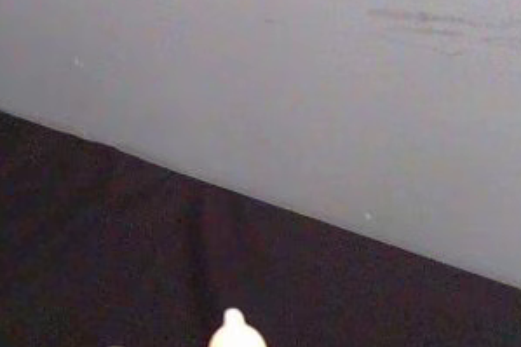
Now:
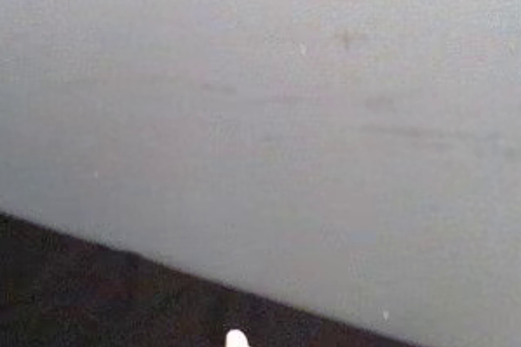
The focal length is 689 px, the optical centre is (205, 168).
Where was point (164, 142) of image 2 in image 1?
[153, 24]
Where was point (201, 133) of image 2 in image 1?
[194, 15]
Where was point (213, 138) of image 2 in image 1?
[207, 21]
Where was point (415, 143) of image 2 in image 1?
[425, 30]
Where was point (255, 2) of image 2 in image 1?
out of view
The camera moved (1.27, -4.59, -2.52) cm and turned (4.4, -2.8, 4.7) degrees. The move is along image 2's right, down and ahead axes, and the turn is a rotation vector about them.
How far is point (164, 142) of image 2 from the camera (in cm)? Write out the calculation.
Match in image 1: (153, 24)
Lens distortion: small
Without the rotation = (153, 24) rotated by (-4.4, 2.8, -4.7) degrees = (178, 82)
Shift in y = 82 - 142 = -60 px
Pixels from centre = 82 - 168 = -86 px
Depth = (focal length * move down - pixels from centre * move ahead) / shift = (689 * (-4.59) - (-86) * (-2.52)) / (-60) = (-3162.51 - 216.72) / (-60) = -3379.23 / (-60) = 56.3 cm
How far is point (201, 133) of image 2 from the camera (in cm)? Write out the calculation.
Match in image 1: (194, 15)
Lens distortion: small
Without the rotation = (194, 15) rotated by (-4.4, 2.8, -4.7) degrees = (217, 70)
Shift in y = 70 - 133 = -63 px
Pixels from centre = 70 - 168 = -98 px
Depth = (focal length * move down - pixels from centre * move ahead) / shift = (689 * (-4.59) - (-98) * (-2.52)) / (-63) = (-3162.51 - 246.96) / (-63) = -3409.47 / (-63) = 54.1 cm
